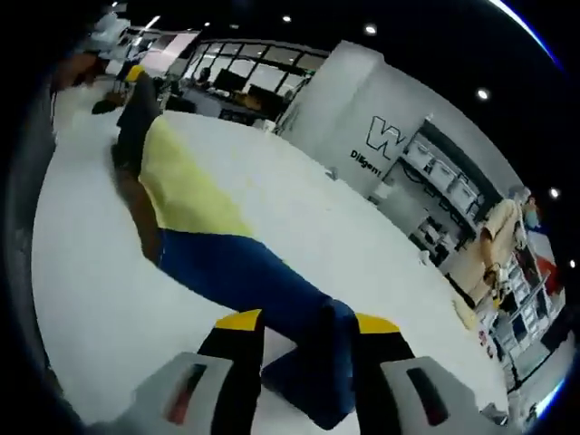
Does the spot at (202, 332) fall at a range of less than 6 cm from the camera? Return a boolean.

false

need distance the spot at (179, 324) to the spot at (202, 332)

2.0 cm

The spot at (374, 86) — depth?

212.9 cm

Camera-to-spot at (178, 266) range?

15.7 cm

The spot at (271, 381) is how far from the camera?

12.1 cm

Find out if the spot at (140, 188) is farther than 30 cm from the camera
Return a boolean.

false

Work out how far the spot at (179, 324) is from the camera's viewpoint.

11.8 cm

